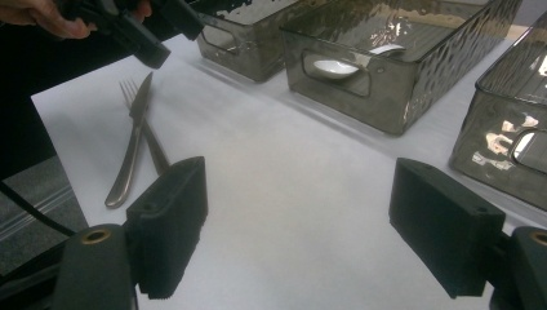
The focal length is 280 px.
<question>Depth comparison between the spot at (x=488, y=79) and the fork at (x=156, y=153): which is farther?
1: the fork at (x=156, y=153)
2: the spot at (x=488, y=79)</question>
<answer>1</answer>
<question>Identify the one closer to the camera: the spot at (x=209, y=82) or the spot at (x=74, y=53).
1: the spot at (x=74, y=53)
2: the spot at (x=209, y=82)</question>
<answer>2</answer>
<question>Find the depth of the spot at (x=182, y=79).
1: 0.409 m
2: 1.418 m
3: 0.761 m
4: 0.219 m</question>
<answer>1</answer>
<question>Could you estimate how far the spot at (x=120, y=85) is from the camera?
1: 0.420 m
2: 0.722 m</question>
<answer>1</answer>
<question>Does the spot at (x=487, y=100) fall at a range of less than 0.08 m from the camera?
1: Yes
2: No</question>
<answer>2</answer>
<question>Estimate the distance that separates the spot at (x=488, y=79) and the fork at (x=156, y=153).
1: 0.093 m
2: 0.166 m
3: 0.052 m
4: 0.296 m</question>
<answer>4</answer>
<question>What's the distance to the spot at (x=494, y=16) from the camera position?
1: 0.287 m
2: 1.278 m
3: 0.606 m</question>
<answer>1</answer>
